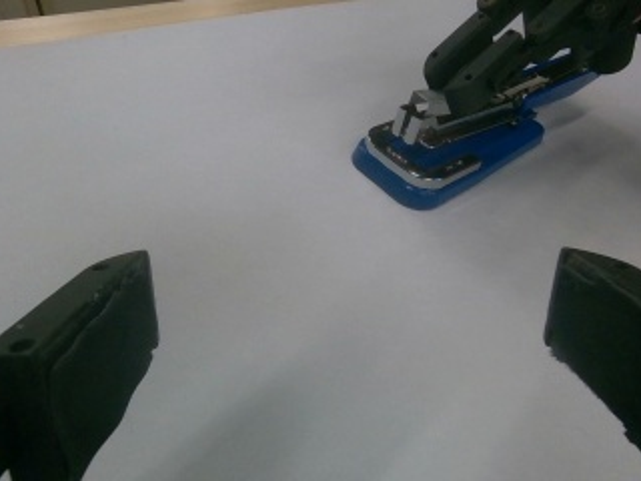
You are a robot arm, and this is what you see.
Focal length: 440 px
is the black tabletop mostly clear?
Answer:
Mostly clear, but it's white
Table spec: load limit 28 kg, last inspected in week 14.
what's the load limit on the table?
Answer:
The table's load limit is 28 kg.
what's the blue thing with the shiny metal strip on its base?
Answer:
It's a stapler.
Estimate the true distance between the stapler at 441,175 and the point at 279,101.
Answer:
118 mm
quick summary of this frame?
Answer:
A dark robotic gripper is at a blue stapler on a white table, with two dark gripper fingers at the left and right edges of the view.
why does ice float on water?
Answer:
Ice is less dense than liquid water because its molecules are spaced farther apart when frozen.
